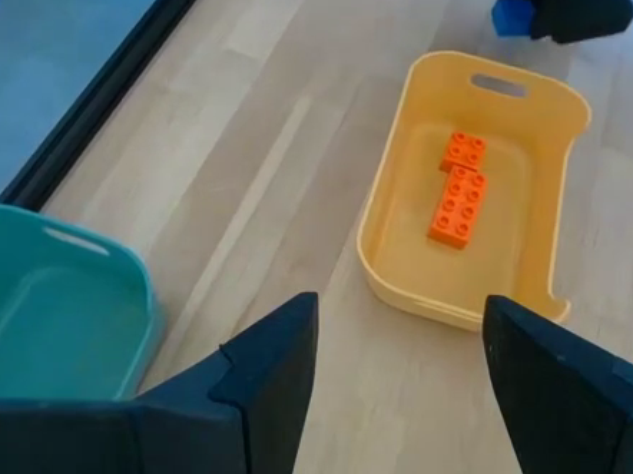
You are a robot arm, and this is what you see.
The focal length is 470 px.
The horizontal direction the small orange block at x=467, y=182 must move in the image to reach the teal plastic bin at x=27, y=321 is left.
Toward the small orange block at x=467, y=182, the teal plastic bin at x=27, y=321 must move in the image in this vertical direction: up.
